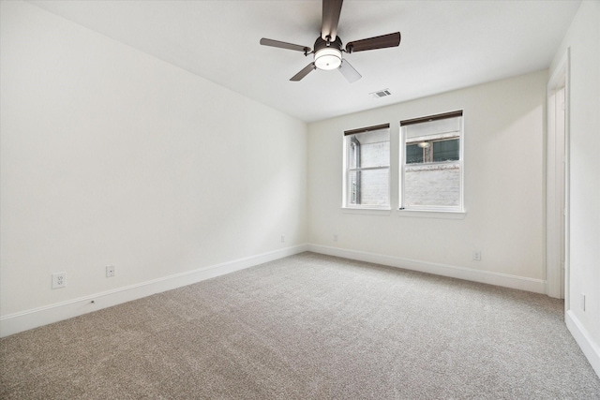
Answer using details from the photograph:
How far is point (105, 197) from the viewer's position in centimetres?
255

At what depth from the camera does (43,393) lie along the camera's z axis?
143 cm

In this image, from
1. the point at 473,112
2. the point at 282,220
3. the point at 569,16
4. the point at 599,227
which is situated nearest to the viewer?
the point at 599,227

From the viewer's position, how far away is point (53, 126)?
2.24 meters

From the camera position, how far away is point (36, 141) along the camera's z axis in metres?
2.15

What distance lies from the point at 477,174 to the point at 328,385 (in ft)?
10.8

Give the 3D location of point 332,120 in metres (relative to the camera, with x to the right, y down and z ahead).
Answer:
(0.64, -1.57, 4.93)

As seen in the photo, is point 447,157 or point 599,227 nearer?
point 599,227

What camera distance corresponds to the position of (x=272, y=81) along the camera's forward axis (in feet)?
11.2

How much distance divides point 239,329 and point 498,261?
3.30 meters

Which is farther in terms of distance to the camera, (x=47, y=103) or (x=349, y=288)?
(x=349, y=288)

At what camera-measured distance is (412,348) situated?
188 centimetres

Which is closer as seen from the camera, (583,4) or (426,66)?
(583,4)

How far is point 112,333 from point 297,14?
3.10 metres

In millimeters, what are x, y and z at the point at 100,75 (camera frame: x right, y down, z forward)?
(-1986, -1243, 2498)

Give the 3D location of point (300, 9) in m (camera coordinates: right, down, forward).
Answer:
(0.00, -1.58, 2.08)

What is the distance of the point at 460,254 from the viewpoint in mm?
3531

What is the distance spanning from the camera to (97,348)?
1.86 metres

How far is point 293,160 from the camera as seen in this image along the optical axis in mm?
4953

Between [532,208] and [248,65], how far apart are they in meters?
3.83

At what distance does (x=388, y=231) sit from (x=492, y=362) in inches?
99.8

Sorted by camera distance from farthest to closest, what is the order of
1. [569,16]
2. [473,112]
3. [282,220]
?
[282,220], [473,112], [569,16]

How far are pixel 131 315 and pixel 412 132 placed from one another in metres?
4.40
